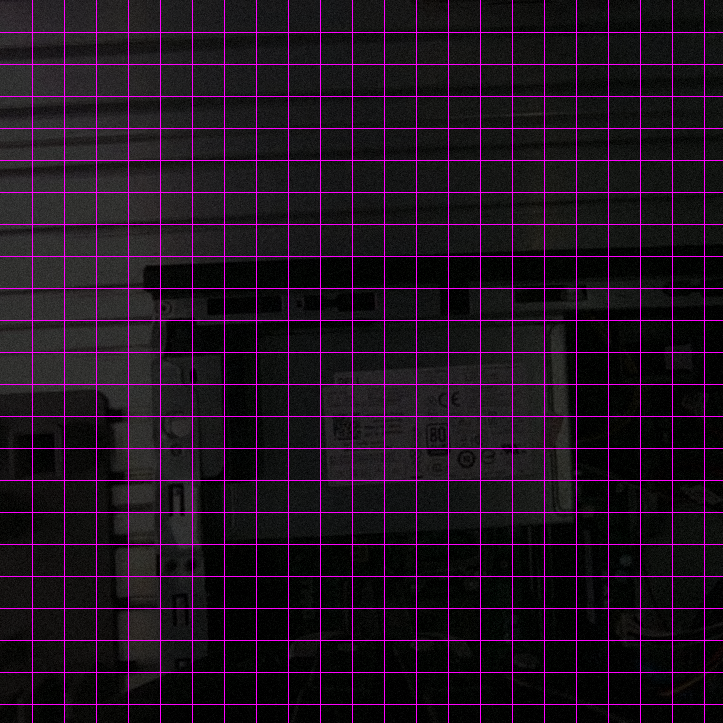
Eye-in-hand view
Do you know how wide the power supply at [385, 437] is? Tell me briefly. Around 91 mm across.
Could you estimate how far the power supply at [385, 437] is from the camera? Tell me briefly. Roughly 224 mm from the viewpoint.
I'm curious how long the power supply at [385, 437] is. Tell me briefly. Probably 136 mm.
